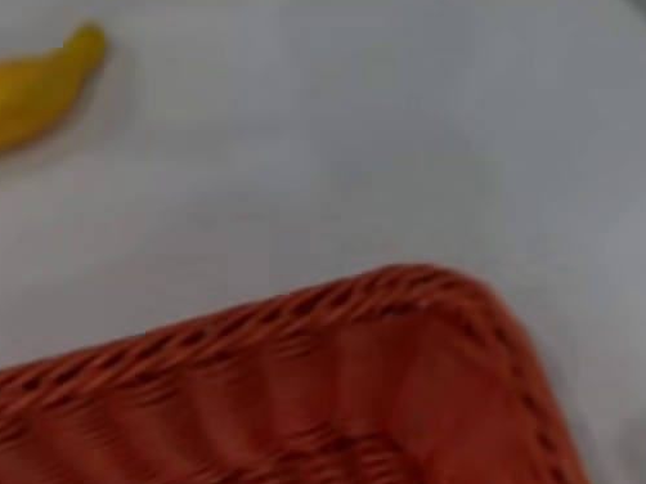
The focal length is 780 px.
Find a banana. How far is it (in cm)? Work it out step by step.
Pixel: (32, 92)
Opposite edges: (28, 57), (54, 124)
Size in the image = √((54 − 28)² + (124 − 57)²) = 72 px
Physical size ≈ 3.5 cm
Depth = focal length × physical size / size in the image = 780 × 3.5 / 72 = 37.9 cm
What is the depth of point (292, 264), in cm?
37.7
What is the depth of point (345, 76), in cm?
42.1
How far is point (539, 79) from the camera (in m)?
0.420
